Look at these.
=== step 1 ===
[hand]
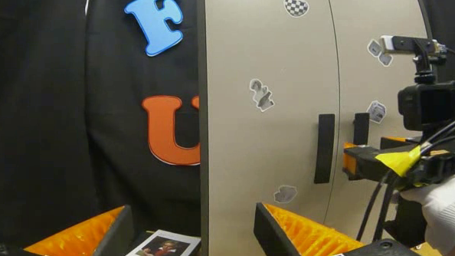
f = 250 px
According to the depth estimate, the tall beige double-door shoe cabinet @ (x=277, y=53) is 416 millimetres from the camera.
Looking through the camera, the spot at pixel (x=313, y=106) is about 431 millimetres away.
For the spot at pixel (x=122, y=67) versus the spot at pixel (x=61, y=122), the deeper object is the spot at pixel (x=122, y=67).
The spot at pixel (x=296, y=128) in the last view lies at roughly 439 millimetres from the camera.
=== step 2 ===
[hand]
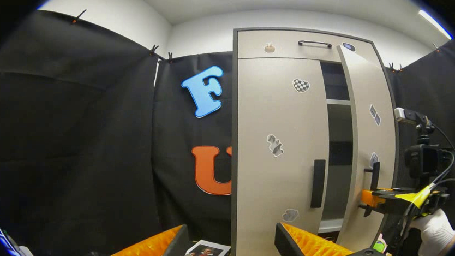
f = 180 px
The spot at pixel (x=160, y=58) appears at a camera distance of 1024 millimetres.
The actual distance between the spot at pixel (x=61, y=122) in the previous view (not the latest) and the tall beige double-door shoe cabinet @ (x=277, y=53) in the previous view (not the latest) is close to 755 millimetres.
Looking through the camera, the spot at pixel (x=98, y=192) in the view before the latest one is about 919 millimetres away.
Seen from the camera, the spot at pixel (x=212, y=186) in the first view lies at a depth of 469 millimetres.
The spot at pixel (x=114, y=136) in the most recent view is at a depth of 693 millimetres.
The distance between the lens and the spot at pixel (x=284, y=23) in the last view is 1225 millimetres.
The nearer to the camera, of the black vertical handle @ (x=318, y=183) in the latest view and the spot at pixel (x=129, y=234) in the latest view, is the black vertical handle @ (x=318, y=183) in the latest view.
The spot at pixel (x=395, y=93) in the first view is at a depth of 418 millimetres.
